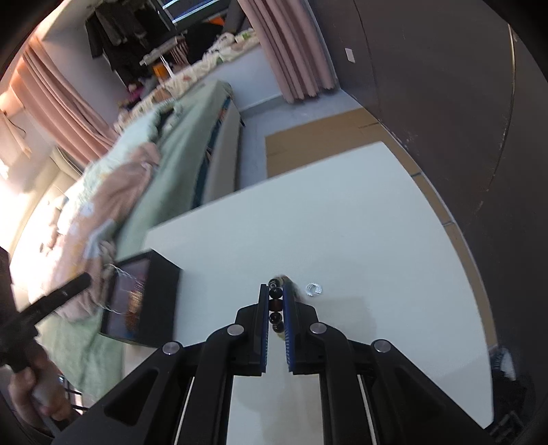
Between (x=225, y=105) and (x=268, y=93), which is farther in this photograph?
(x=268, y=93)

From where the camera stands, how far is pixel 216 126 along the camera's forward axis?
96.9 centimetres

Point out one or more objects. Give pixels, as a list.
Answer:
- small silver ring (313, 289)
- beaded bracelet (275, 304)

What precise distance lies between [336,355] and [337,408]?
23 millimetres

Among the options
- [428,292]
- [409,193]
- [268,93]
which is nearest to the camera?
[428,292]

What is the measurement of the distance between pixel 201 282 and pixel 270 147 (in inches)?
44.24

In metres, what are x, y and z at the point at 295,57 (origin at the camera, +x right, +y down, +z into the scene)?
(0.145, -1.217, 1.068)

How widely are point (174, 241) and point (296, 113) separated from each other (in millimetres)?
1397

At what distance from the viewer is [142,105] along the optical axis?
133.0 centimetres

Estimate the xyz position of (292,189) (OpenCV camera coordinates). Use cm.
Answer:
(2.4, -6.0, 27.5)

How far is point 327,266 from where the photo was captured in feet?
0.653

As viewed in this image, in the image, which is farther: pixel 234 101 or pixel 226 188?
pixel 234 101

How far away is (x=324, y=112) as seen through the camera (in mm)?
1227

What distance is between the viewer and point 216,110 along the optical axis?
0.972m

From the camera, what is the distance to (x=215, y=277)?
0.247 metres

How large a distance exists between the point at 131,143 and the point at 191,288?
81.3 centimetres

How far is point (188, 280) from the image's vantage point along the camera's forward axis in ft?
0.858

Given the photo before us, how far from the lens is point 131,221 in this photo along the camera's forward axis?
0.448 metres
